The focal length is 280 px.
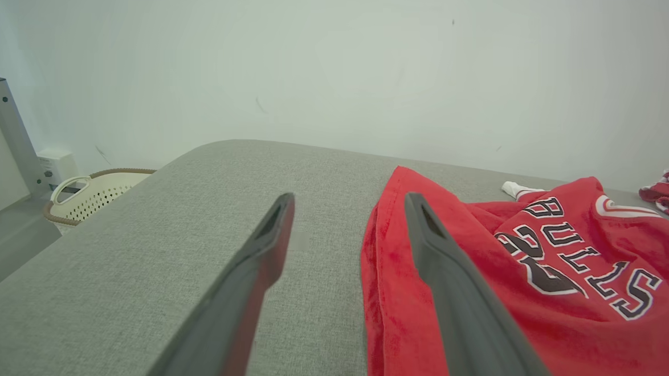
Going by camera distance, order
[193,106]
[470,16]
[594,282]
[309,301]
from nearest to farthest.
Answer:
[309,301] → [594,282] → [470,16] → [193,106]

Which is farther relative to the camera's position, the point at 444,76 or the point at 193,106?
the point at 193,106

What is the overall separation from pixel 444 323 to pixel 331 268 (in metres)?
0.175

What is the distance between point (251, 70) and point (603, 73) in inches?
29.22

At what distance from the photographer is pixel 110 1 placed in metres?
0.561

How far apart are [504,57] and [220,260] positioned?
0.618 meters

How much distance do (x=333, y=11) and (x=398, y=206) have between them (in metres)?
0.439

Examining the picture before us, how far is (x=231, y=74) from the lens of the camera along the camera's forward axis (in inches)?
23.72

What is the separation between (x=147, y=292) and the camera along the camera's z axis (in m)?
0.214

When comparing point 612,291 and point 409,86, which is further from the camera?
point 409,86

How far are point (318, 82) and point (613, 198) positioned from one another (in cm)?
57.5

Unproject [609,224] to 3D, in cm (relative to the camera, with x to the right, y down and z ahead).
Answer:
(29.9, 4.1, 28.2)

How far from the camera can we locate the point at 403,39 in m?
0.536

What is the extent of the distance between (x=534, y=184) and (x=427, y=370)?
39.3cm

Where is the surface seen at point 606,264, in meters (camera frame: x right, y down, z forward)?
(0.272, 0.077, 0.261)

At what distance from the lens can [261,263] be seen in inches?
3.13

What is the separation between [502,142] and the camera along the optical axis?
0.610 meters

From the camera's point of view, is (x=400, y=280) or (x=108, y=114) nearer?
(x=400, y=280)

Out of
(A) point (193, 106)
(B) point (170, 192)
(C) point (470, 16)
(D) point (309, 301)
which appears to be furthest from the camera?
(A) point (193, 106)

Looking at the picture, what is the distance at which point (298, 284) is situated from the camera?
0.225m

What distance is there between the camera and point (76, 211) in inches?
24.96

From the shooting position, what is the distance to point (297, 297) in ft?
0.707

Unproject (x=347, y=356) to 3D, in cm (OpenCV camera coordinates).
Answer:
(0.9, 11.0, 18.5)
